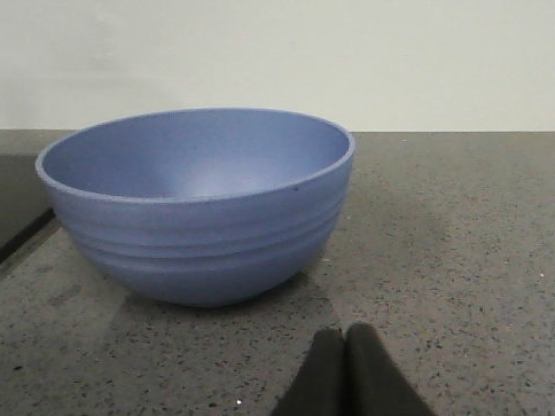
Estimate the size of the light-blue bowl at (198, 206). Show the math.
Actual size: about 12.1 cm
Opposite edges: (56, 213), (342, 202)
Apparent size = sqrt((342 - 56)^2 + (213 - 202)^2) = 286 px
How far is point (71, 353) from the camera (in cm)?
24.6
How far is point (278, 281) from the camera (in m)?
0.262
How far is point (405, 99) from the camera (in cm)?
58.2
